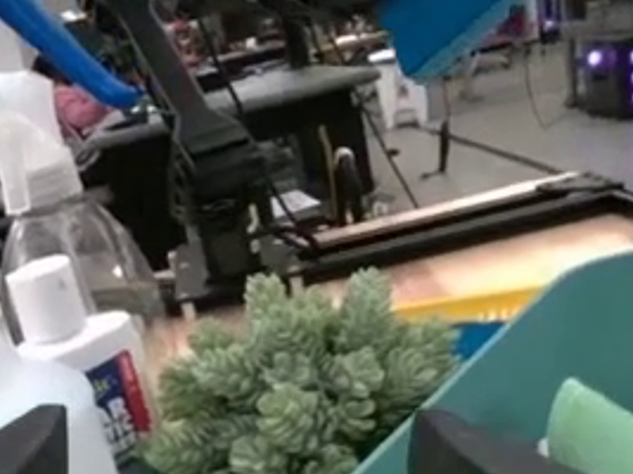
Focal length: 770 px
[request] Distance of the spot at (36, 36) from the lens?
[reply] roughly 8.0in
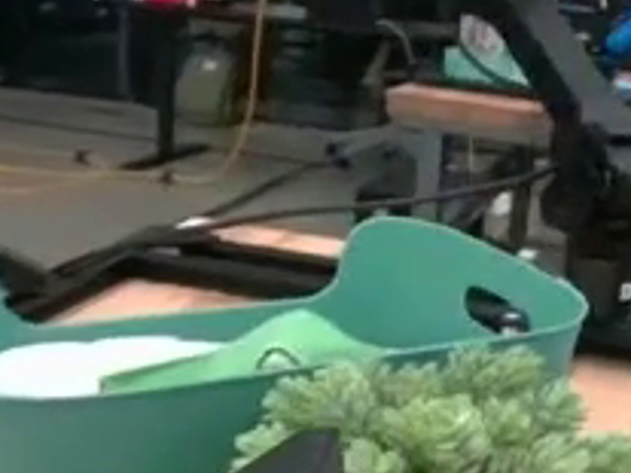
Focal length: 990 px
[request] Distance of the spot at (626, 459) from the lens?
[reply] roughly 10.9in
